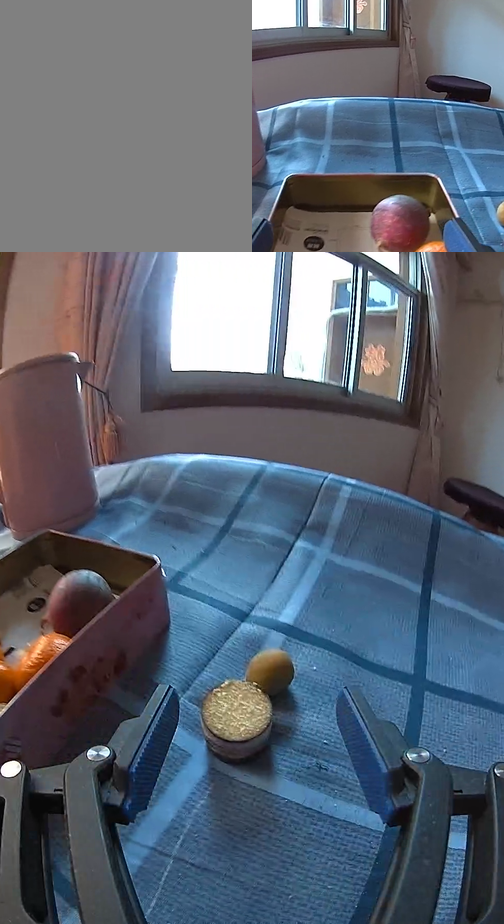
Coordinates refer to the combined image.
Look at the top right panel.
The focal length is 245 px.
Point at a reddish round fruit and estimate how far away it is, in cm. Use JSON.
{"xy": [400, 225], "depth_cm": 17.9}
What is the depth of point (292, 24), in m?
1.271
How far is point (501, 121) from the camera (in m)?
0.395
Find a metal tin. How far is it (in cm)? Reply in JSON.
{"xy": [360, 179], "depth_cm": 23.5}
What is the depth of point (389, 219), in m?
0.183
